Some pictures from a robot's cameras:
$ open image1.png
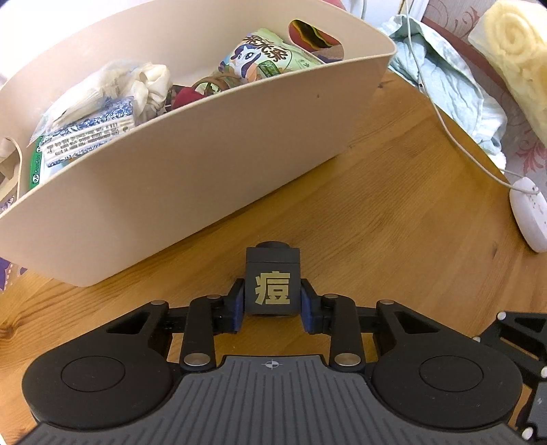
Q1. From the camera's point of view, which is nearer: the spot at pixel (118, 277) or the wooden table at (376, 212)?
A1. the spot at pixel (118, 277)

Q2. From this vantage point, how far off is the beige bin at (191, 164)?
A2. 10.8 centimetres

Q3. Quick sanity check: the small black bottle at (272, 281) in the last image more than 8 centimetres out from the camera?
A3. yes

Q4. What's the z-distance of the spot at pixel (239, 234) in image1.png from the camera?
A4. 19.4 centimetres

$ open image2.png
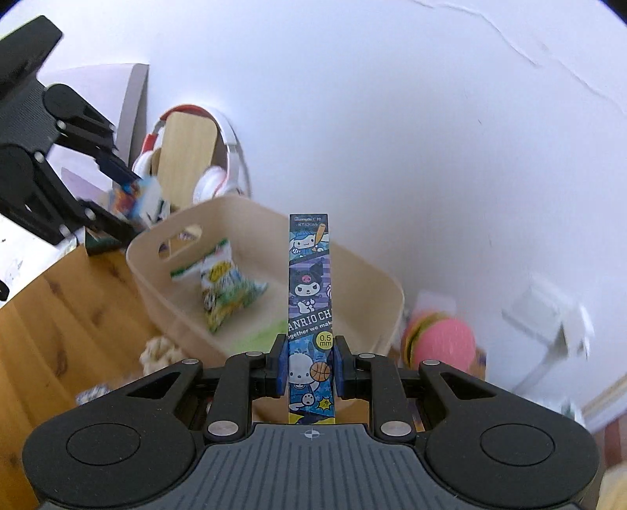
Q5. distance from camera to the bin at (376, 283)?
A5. 36.9 centimetres

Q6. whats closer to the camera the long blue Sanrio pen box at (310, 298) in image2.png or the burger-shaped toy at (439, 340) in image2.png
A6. the long blue Sanrio pen box

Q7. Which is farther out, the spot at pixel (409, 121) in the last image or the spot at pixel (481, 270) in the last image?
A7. the spot at pixel (481, 270) in the last image

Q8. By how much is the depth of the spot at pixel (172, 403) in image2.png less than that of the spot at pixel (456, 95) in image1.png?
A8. 32.6 centimetres

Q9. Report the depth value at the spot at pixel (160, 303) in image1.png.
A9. 9.5 centimetres

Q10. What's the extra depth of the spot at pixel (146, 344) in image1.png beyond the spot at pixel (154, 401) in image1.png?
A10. 2.3 centimetres

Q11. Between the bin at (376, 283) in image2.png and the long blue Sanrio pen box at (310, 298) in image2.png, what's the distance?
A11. 25.6 centimetres

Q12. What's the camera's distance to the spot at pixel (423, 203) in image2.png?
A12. 37.8 centimetres

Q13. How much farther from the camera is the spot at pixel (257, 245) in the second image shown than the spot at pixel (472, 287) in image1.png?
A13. 24.7 centimetres

